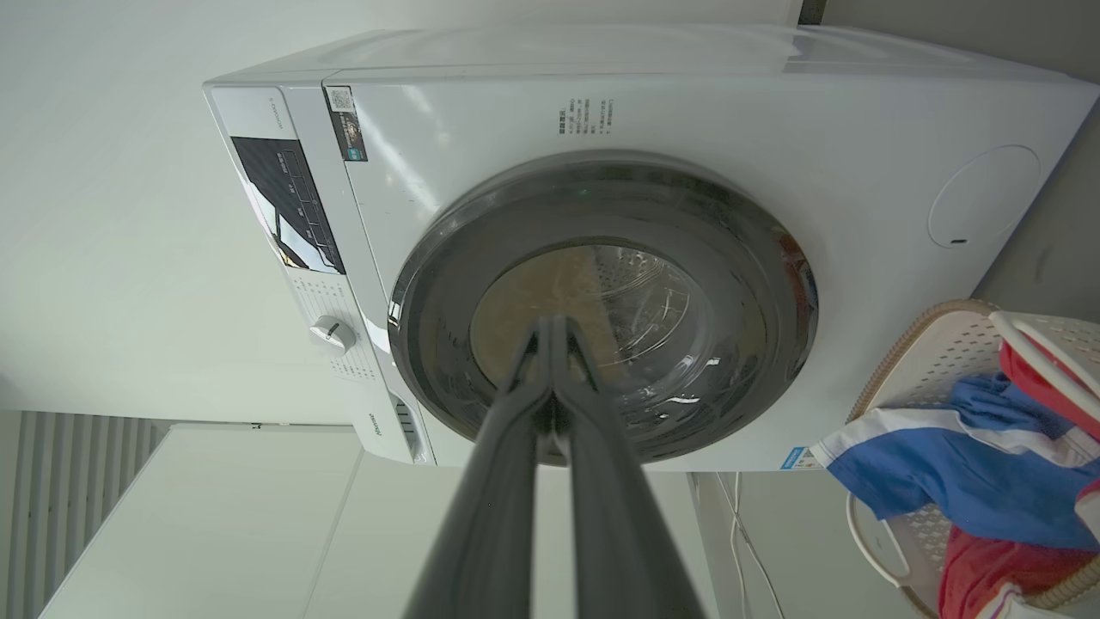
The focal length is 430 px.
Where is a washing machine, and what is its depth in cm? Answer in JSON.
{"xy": [727, 190], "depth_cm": 35.9}
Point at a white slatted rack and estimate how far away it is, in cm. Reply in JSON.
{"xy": [86, 452], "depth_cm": 165.0}
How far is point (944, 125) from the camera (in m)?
0.365
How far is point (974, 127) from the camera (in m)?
0.366
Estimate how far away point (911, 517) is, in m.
0.476
